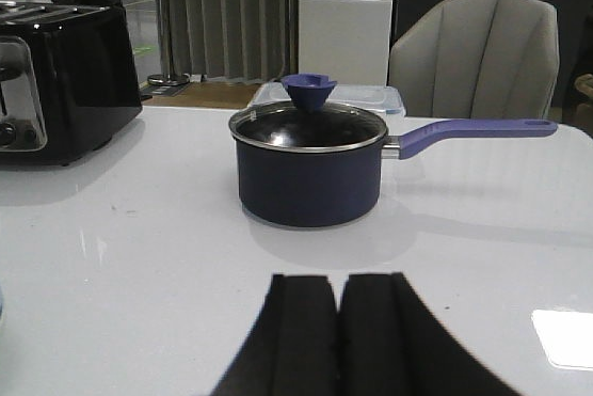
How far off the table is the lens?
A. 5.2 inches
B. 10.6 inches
B.

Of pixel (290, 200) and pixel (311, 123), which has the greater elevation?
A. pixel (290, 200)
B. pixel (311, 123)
B.

